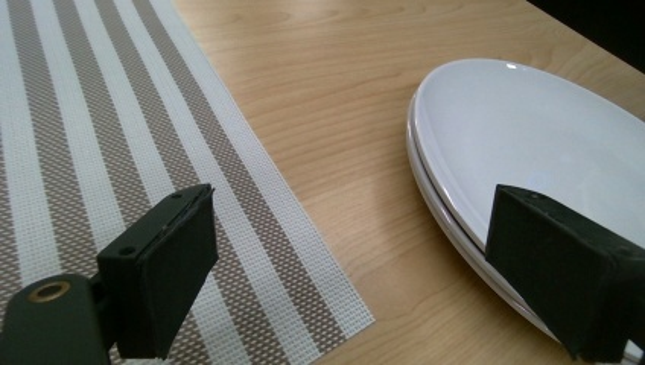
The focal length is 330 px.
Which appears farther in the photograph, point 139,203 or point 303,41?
point 303,41

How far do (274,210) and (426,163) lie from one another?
72 mm

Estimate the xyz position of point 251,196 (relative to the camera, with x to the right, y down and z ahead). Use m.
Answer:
(-0.032, 0.007, 0.152)

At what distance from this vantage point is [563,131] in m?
0.226

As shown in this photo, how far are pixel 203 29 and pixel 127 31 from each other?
4.7 centimetres

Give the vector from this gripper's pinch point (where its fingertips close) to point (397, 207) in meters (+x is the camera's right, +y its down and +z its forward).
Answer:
(0.029, 0.007, 0.056)

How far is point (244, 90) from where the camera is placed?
0.646 ft

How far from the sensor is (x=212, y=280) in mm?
124

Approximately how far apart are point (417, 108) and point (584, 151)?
136 millimetres

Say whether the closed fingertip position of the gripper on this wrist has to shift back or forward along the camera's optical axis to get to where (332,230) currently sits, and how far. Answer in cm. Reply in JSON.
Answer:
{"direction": "forward", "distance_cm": 3.9}

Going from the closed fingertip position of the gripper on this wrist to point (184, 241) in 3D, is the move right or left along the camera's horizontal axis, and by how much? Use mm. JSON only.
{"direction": "left", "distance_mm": 41}

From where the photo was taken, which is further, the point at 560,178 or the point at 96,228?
the point at 560,178

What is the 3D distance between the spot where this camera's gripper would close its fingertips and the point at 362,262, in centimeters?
4.4

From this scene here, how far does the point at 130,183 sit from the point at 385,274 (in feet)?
0.389

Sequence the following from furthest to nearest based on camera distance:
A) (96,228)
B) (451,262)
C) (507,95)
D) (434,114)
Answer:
(507,95) → (434,114) → (451,262) → (96,228)

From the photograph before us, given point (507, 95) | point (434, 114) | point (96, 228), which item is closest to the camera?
point (96, 228)

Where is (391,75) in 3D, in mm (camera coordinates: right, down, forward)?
(53, -81, 248)

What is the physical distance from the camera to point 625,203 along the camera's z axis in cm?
19.8

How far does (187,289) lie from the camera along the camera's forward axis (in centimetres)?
7.6

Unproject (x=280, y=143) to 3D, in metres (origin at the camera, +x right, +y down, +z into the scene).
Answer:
(-0.022, -0.020, 0.177)

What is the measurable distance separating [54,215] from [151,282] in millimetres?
99

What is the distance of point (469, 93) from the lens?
0.709 feet

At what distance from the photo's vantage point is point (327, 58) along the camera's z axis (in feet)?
0.795

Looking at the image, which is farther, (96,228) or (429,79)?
(429,79)

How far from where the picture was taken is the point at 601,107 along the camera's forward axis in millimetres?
231

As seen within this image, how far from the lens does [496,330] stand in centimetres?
14.0

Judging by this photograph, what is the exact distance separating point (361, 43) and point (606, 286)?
0.249m
